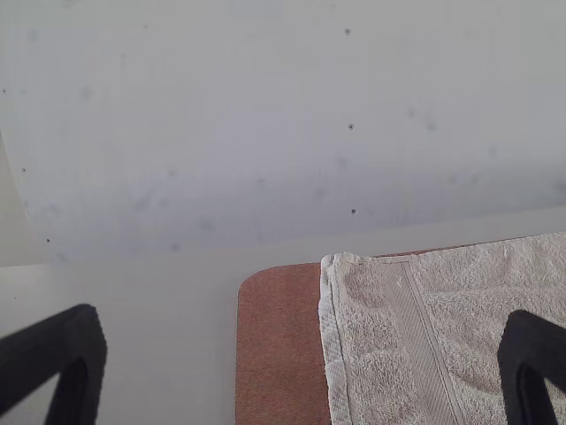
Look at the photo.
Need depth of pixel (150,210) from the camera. 78.4 centimeters
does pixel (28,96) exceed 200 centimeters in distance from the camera Nope
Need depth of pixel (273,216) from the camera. 81.0 centimeters
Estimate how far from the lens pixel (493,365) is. 33.2 centimeters
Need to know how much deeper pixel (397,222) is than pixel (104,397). 50.7 centimeters
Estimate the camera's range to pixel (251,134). 72.9 centimeters
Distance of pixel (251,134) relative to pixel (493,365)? 51.6 centimeters
